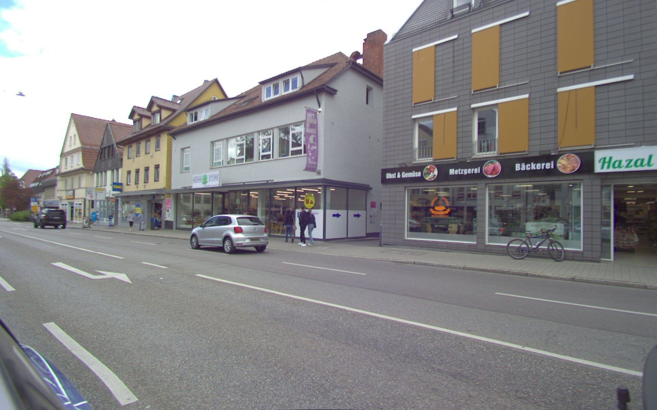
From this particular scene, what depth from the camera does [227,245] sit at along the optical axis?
41.2 ft

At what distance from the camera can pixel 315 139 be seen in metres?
17.9

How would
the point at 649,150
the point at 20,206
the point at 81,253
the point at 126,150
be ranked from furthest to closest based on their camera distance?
1. the point at 20,206
2. the point at 126,150
3. the point at 81,253
4. the point at 649,150

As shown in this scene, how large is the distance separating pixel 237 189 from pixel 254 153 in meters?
2.84

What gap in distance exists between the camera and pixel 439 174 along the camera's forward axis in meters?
13.7

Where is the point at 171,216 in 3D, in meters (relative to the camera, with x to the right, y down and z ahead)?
(-12.88, 1.05, 28.86)

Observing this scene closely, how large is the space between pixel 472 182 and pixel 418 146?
278 cm

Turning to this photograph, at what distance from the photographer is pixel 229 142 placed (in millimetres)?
24263

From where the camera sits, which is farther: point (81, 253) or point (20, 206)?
point (20, 206)

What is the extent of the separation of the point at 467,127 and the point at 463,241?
167 inches

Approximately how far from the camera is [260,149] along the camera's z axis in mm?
21611

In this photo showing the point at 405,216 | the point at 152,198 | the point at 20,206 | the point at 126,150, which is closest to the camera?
the point at 405,216

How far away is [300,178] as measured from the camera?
19.1 metres

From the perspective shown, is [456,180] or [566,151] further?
[456,180]

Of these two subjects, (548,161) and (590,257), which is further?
(548,161)

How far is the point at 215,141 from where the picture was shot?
988 inches

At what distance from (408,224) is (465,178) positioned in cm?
306

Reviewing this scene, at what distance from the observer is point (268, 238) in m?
11.9

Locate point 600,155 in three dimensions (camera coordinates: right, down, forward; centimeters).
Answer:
(837, -141, 1031)

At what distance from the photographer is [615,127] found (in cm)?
1020

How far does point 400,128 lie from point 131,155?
101 feet

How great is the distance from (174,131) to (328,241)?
700 inches

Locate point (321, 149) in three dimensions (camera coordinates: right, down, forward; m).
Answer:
(-0.09, -2.80, 18.08)
